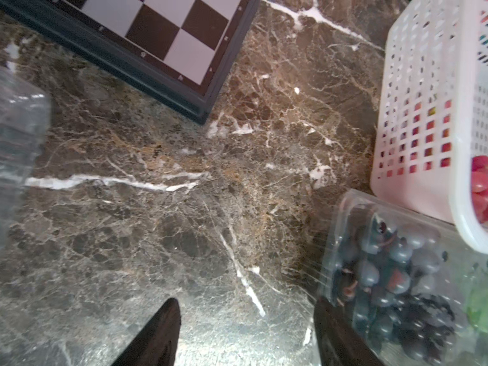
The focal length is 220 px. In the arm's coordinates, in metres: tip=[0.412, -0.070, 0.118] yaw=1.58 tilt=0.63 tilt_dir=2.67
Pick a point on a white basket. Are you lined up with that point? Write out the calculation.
White basket: at (468, 99)
Spot straight below the gripper: (208, 256)
Offset right in the image ≈ 0.151 m
Offset up in the image ≈ 0.107 m
Image right, in the arm's axes = (cos(yaw), sin(yaw)) = (cos(1.58), sin(1.58)) = (-0.009, 1.000)
Image up, in the arm's axes = (-sin(yaw), cos(yaw)) = (-1.000, -0.009)
Move = offset right × image right + offset up × image up = 0.151 × (-0.009, 1.000) + 0.107 × (-1.000, -0.009) = (-0.108, 0.150) m
New position = tip + move = (0.412, -0.070) + (-0.108, 0.150) = (0.304, 0.080) m
Distance to move = √((-0.108)² + 0.150²) = 0.185 m
Lined up (within 0.02 m)? 0.185 ≥ 0.02, so no
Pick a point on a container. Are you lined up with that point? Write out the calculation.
Container: at (452, 311)
Spot straight below the gripper: (208, 256)
Offset right in the image ≈ 0.194 m
Offset up in the image ≈ -0.042 m
Image right, in the arm's axes = (cos(yaw), sin(yaw)) = (cos(1.58), sin(1.58)) = (-0.009, 1.000)
Image up, in the arm's axes = (-sin(yaw), cos(yaw)) = (-1.000, -0.009)
Move = offset right × image right + offset up × image up = 0.194 × (-0.009, 1.000) + (-0.042) × (-1.000, -0.009) = (0.040, 0.194) m
New position = tip + move = (0.412, -0.070) + (0.040, 0.194) = (0.452, 0.124) m
Distance to move = √(0.040² + 0.194²) = 0.198 m
Lined up (within 0.02 m)? 0.198 ≥ 0.02, so no
